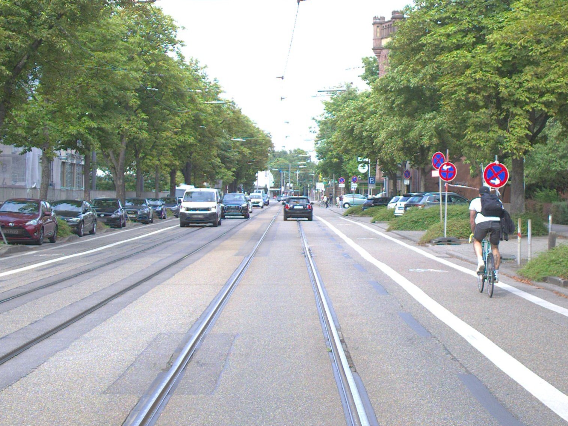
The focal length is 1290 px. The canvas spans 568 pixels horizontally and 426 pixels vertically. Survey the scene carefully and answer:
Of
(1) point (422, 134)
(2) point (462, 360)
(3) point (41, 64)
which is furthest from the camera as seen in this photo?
(1) point (422, 134)

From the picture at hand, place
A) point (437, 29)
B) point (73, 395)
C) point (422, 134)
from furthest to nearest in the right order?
1. point (422, 134)
2. point (437, 29)
3. point (73, 395)

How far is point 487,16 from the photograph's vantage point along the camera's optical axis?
42658mm

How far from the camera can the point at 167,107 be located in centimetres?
6955

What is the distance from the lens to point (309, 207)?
7458cm

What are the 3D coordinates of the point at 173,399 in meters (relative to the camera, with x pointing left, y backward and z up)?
(0.84, -9.73, -1.40)

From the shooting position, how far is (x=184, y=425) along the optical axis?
8.44 m

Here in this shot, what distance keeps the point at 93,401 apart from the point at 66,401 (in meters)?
0.19

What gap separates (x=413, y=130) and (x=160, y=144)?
15991 millimetres

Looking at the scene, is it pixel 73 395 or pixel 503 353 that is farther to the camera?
pixel 503 353

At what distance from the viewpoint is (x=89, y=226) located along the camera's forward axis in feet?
166

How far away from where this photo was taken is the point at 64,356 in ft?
38.9

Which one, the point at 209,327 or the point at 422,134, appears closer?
the point at 209,327

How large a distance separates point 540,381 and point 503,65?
31.6 m

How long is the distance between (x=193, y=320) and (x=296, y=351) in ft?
10.4

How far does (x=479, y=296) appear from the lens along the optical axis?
786 inches

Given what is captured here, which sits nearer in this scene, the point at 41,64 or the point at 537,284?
the point at 537,284

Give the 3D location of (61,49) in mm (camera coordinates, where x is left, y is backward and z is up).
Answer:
(7320, -42291, 5326)

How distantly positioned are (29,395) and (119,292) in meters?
10.3

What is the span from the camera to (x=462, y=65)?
43.4 metres

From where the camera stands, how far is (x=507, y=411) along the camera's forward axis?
9146 mm

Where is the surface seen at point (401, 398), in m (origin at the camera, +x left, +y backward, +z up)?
(-0.88, -9.60, -1.37)

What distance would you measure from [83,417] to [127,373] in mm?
2162
